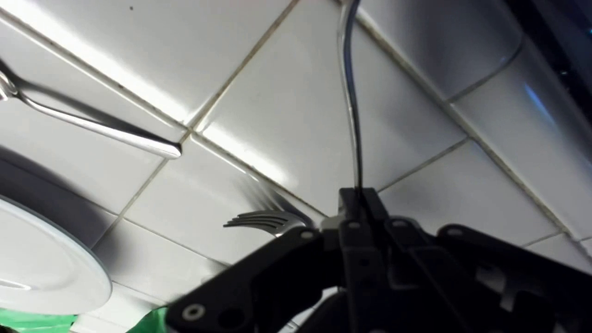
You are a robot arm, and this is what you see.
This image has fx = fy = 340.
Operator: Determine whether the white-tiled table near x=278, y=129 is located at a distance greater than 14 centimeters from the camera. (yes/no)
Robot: yes
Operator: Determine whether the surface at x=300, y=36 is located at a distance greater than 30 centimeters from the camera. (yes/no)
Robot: no
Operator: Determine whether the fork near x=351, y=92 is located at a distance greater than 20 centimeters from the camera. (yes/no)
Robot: no
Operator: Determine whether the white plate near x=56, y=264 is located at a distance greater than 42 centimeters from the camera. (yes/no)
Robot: no
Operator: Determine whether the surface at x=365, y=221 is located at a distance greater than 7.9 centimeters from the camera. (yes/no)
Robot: yes
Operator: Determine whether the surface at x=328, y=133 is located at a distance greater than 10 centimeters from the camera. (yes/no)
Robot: yes
